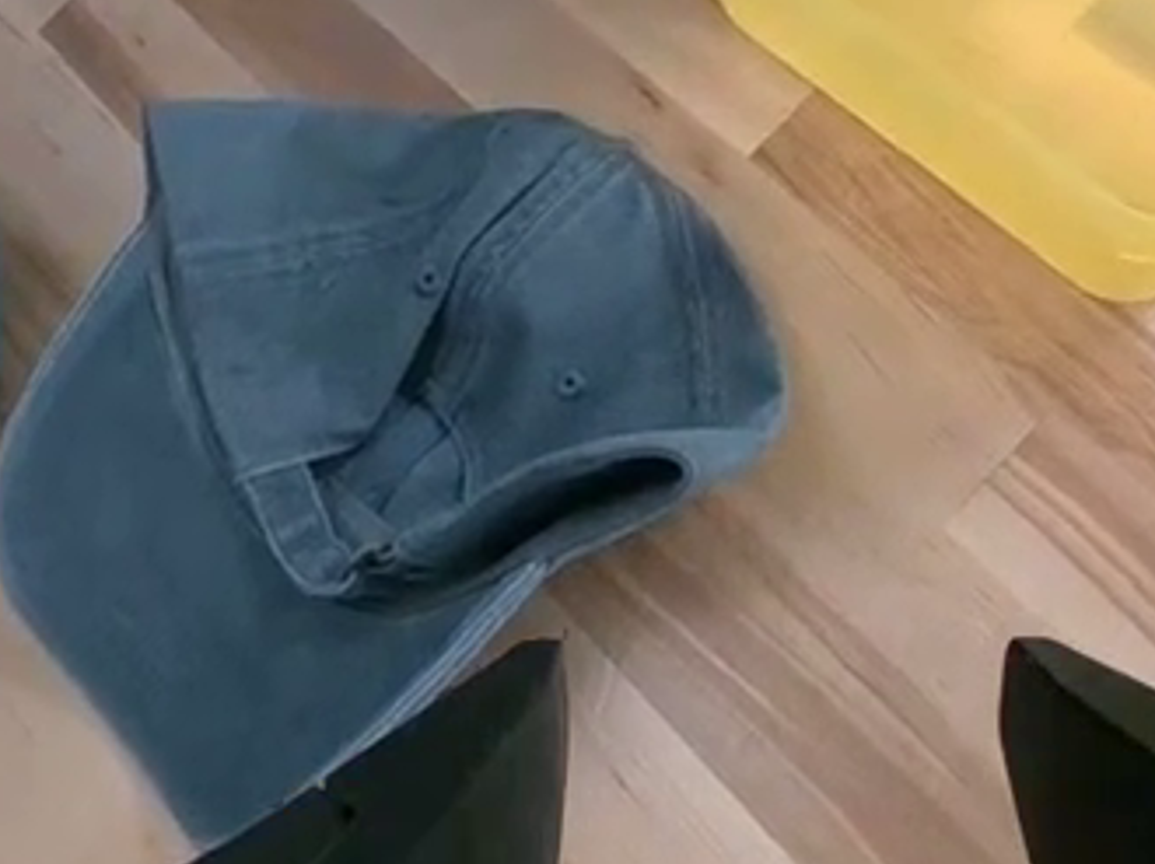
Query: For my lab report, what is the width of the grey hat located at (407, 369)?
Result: Approximately 226 mm
